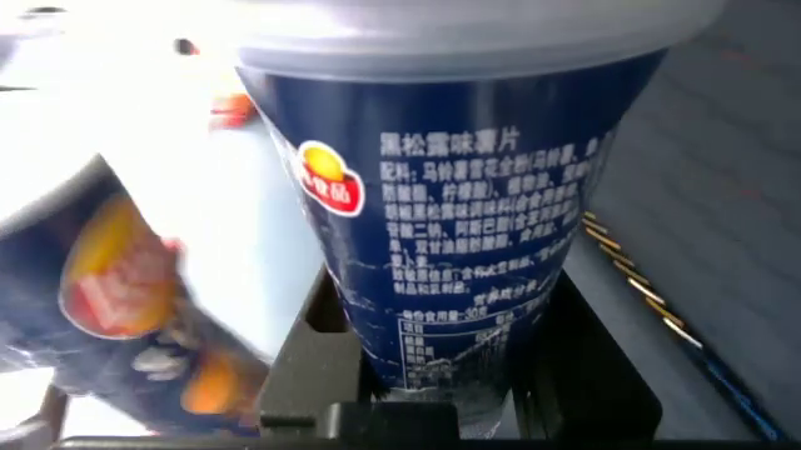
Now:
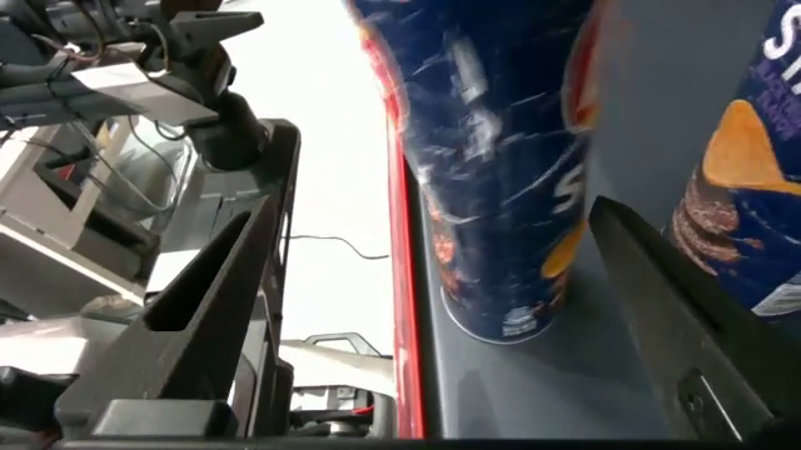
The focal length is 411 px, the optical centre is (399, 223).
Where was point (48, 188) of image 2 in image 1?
out of view
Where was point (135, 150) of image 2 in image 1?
out of view
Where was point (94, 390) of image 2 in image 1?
on the gripper
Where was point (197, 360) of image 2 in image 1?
on the gripper
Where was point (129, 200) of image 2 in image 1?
out of view
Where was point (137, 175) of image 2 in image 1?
out of view
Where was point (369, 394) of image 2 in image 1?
out of view
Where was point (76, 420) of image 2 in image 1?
on the gripper
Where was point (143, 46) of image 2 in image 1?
out of view
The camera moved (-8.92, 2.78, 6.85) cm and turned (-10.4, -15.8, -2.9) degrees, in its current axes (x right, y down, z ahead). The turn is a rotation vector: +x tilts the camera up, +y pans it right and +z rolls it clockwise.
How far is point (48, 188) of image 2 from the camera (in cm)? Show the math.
Match in image 1: out of view, so can't triangulate
Estimated depth ≈ 93.2 cm
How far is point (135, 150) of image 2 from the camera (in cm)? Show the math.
Match in image 1: out of view, so can't triangulate
Estimated depth ≈ 205.3 cm
